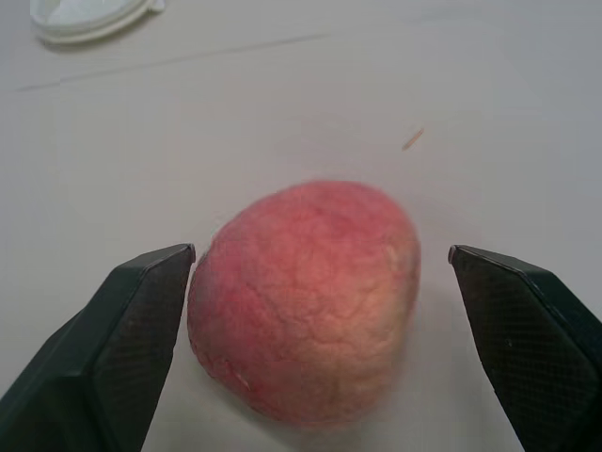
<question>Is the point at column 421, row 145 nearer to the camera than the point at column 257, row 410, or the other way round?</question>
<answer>point at column 257, row 410</answer>
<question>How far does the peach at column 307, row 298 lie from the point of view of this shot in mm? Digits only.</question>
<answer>72</answer>
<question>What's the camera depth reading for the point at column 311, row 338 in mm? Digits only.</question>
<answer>70</answer>
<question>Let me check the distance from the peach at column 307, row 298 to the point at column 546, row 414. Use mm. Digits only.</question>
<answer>46</answer>
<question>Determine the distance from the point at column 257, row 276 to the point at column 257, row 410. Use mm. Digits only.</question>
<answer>31</answer>
